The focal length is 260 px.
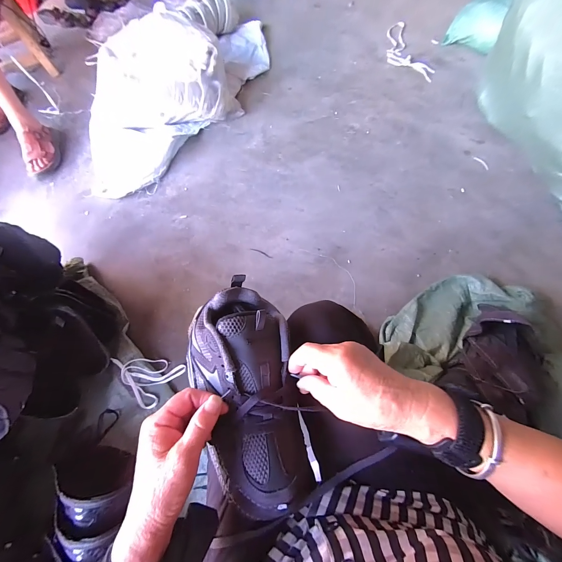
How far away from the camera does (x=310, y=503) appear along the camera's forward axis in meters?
0.297

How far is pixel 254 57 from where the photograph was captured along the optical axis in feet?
4.047

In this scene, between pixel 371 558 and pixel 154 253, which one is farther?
pixel 154 253

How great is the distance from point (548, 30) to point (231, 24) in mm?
1301

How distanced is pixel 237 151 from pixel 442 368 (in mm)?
1015

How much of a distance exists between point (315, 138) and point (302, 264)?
55.4 cm

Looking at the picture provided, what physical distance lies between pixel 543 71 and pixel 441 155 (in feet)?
1.021

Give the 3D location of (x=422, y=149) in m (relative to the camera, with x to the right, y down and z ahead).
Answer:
(0.546, -0.507, 1.009)

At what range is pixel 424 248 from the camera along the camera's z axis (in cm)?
84.6

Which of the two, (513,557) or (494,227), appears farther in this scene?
(494,227)

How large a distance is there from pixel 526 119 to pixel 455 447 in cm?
107.8

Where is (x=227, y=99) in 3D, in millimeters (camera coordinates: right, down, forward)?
(-219, -734, 1058)

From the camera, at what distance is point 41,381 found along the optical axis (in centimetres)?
62.9

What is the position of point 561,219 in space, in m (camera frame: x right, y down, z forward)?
(0.930, -0.204, 0.865)

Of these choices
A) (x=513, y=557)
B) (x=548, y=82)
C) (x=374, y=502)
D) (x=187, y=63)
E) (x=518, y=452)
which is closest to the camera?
(x=518, y=452)

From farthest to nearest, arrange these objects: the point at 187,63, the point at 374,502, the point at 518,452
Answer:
the point at 187,63 > the point at 374,502 > the point at 518,452

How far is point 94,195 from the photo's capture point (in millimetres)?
1008

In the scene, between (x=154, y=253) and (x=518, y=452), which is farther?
(x=154, y=253)

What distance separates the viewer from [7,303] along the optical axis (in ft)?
1.752

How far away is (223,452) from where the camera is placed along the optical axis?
291mm

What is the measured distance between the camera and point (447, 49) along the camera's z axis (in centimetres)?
118.0

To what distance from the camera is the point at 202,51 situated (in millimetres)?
949

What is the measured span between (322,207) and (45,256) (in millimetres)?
818
